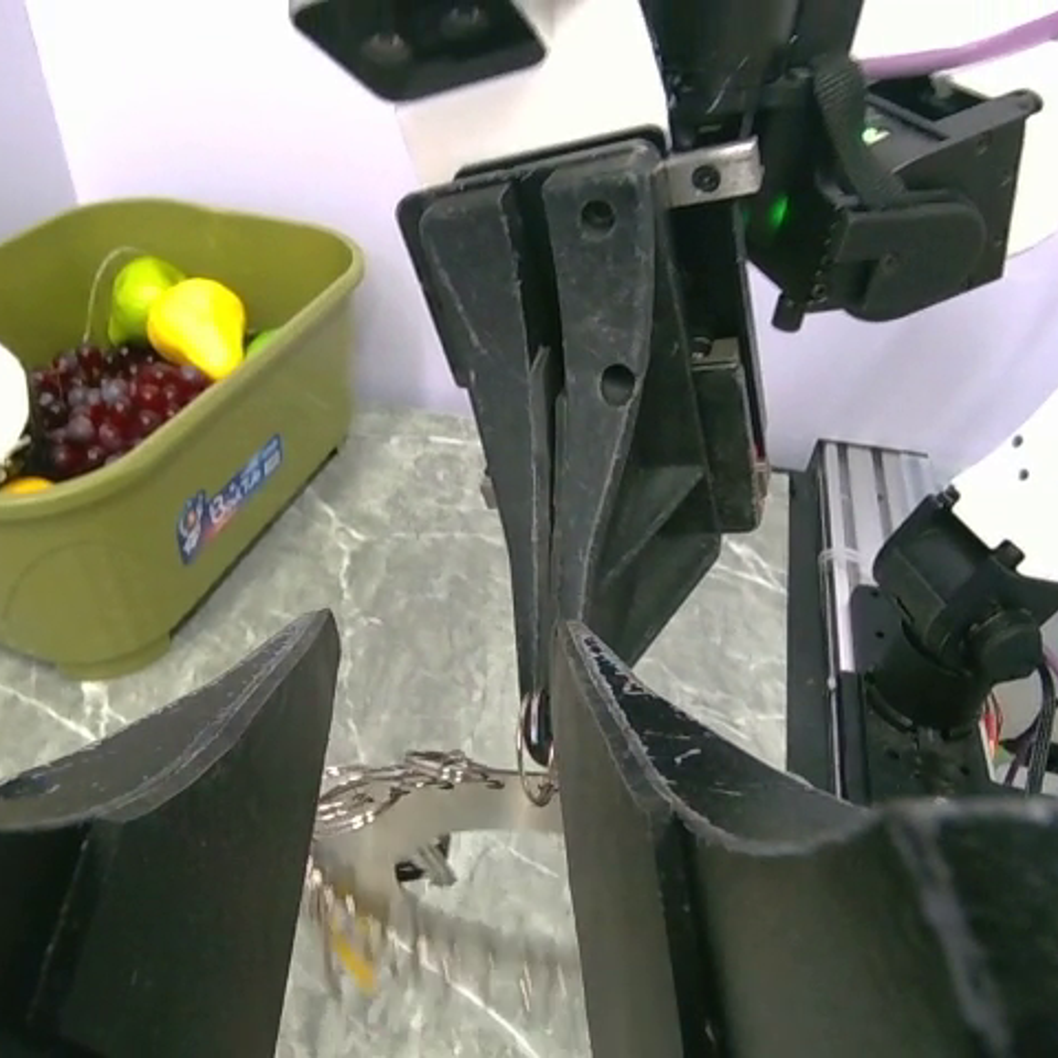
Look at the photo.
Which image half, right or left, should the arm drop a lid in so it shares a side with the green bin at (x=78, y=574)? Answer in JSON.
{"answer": "left"}

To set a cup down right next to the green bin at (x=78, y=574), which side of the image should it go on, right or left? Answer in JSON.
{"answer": "left"}

